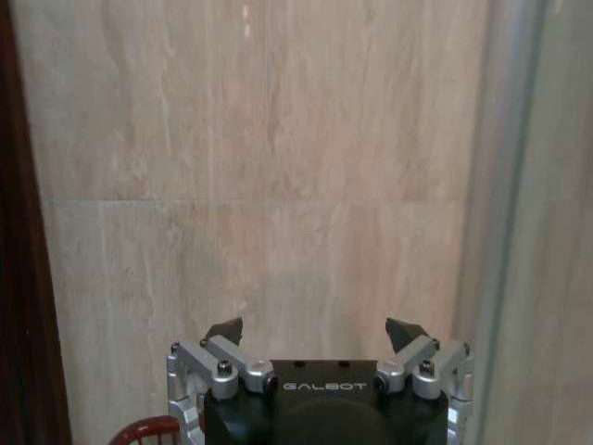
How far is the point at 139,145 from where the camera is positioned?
322mm

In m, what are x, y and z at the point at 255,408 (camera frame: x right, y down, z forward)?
(-0.018, 0.055, 0.119)

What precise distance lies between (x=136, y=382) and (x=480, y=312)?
429 millimetres

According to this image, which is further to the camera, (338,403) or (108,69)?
(108,69)

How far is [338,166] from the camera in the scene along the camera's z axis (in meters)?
0.353

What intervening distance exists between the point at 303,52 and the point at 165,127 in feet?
0.535

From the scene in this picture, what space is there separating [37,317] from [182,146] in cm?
20.9

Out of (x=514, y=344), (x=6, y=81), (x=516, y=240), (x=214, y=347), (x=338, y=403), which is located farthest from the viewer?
(x=514, y=344)

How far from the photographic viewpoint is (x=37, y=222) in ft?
1.018

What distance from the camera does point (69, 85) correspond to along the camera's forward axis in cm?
30.5

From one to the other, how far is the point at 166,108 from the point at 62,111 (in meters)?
0.105

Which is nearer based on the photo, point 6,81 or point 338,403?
point 338,403

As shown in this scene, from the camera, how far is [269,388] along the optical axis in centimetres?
12.5

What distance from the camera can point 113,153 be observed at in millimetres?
320

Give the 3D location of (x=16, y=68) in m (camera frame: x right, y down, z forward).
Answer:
(-0.274, -0.114, 0.286)

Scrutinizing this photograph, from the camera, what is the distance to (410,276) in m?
0.386

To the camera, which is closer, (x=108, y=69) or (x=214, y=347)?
(x=214, y=347)

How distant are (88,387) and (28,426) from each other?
6.5cm

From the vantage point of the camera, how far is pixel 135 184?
1.076 ft

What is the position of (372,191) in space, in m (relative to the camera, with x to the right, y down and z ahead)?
(0.089, -0.031, 0.363)

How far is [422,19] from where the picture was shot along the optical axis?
1.115ft

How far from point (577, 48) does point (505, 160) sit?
0.477 ft

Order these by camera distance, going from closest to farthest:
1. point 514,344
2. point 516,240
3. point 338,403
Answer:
point 338,403, point 516,240, point 514,344
